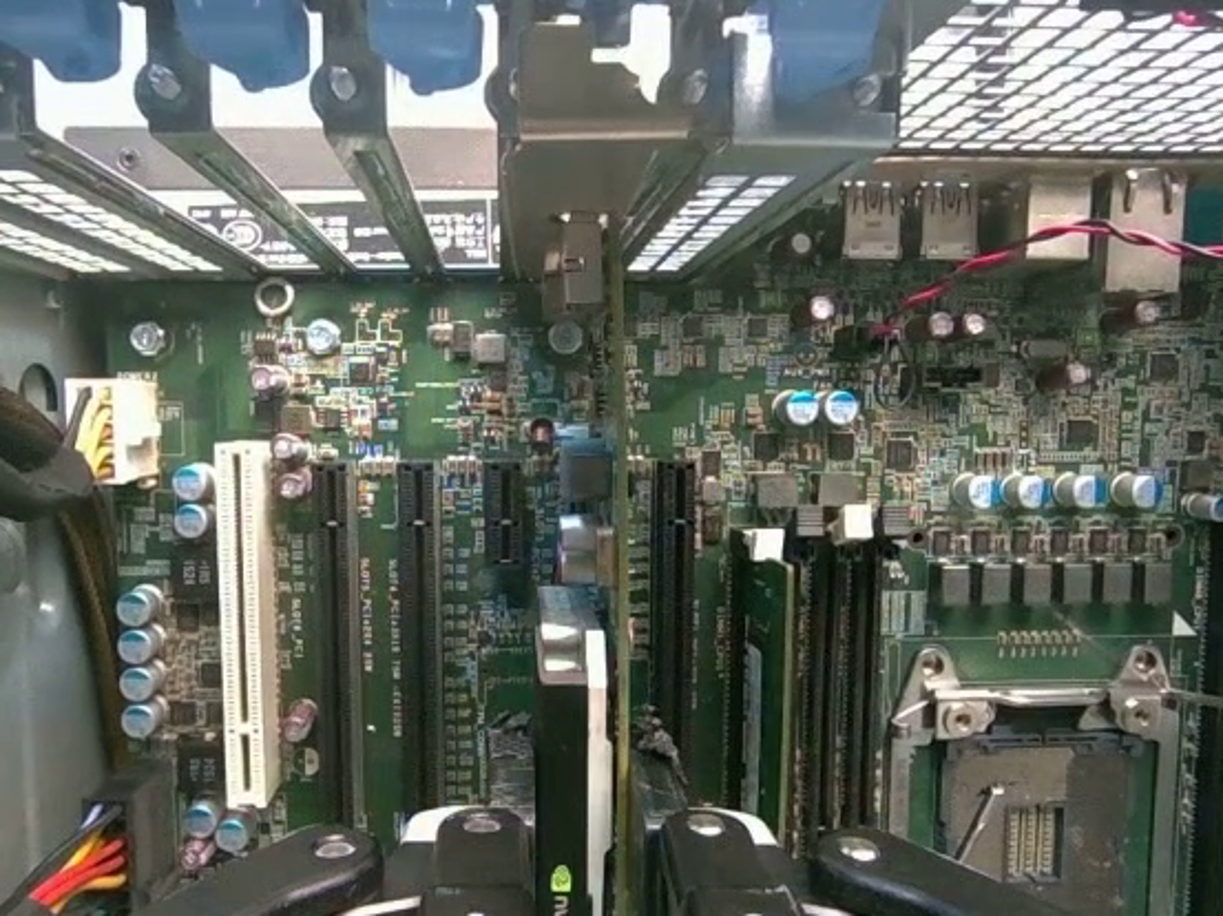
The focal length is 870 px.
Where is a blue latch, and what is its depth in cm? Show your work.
Pixel: (248, 12)
Edges: (180, 25), (302, 1)
Apparent size = sqrt((302 - 180)**2 + (25 - 1)**2) = 124 px
True size ~ 1.3 cm
Depth = focal length * true size / apparent size = 870 * 1.3 / 124 = 9.1 cm
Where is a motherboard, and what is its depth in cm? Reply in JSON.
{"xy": [467, 390], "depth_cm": 21.1}
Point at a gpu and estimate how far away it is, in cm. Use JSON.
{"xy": [573, 695], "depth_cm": 13.7}
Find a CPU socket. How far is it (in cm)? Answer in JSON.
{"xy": [1036, 799], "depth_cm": 22.2}
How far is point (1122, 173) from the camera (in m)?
0.181
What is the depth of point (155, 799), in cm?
20.3
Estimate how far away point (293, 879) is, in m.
0.092
